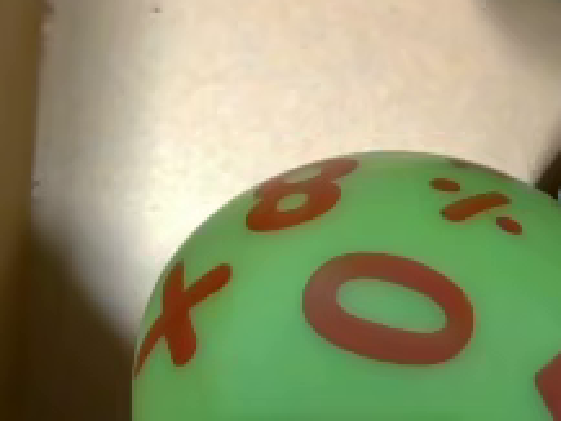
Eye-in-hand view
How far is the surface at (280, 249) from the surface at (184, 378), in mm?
13 millimeters
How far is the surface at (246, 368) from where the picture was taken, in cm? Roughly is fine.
7 centimeters
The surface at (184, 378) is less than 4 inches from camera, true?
yes
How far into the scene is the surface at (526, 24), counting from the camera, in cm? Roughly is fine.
17 centimeters
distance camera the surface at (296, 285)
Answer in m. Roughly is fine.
0.07 meters
